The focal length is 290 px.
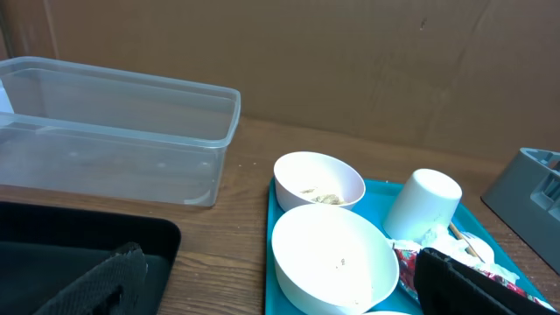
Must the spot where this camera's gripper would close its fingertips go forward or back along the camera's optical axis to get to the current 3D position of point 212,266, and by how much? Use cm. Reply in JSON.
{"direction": "forward", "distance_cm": 18.4}

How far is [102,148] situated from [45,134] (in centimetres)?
5.4

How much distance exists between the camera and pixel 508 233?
421 millimetres

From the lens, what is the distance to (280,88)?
1.898ft

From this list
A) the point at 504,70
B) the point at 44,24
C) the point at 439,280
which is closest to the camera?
the point at 439,280

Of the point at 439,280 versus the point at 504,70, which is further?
the point at 504,70

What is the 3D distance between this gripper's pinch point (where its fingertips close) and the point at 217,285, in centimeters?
19.6

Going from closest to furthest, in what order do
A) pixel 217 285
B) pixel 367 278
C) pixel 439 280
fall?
pixel 439 280
pixel 217 285
pixel 367 278

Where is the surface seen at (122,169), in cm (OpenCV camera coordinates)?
(-17.1, 1.1, 30.7)

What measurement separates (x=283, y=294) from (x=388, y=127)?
1.544ft

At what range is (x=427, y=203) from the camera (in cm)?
32.3

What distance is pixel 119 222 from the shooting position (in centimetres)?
25.8

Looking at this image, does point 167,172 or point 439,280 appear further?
point 167,172

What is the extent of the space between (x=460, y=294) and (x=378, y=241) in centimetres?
23.0

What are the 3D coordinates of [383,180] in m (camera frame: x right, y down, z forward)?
(0.176, 0.038, 0.486)

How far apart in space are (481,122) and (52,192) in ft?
2.531

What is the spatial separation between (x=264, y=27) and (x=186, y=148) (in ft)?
1.084

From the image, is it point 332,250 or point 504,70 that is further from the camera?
point 504,70

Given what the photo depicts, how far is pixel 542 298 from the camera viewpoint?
0.303m

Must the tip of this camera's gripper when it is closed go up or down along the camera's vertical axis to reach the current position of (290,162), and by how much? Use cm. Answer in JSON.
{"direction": "up", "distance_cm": 2.9}

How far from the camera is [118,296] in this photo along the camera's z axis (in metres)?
0.081

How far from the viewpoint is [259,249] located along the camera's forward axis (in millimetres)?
309

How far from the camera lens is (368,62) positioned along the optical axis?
1.805ft

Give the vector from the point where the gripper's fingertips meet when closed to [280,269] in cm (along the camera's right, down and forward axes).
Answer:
(0.1, 5.9, 14.4)

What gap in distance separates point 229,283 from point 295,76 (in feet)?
1.367

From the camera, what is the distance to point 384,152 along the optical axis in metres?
0.582

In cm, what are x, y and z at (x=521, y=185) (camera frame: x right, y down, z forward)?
(36.7, 4.1, 42.9)
